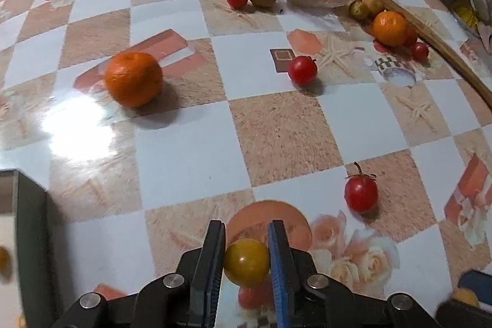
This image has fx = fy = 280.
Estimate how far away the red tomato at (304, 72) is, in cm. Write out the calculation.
Actual size: about 2.0 cm
Opposite edges: (292, 60), (312, 80)
Size in pixels = sqrt((312 - 292)^2 + (80 - 60)^2) = 28 px
Distance from the camera = focal length * actual size / size in pixels = 280 * 2.0 / 28 = 20.0 cm
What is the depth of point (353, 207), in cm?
15.9
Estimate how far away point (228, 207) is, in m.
0.160
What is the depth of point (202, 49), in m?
0.203
